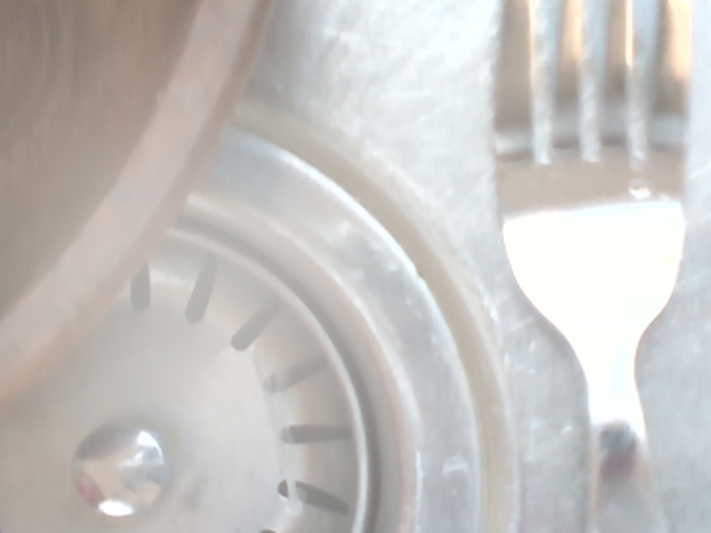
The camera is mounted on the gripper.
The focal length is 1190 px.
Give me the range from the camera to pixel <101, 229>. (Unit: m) 0.113 meters
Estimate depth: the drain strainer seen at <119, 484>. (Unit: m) 0.177 meters
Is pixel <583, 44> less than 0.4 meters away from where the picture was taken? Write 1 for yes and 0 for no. 1
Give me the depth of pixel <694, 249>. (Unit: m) 0.167 meters
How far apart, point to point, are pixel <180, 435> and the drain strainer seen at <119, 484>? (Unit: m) 0.011 meters
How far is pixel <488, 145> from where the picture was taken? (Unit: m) 0.169 meters
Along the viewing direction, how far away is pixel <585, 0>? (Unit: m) 0.167 meters
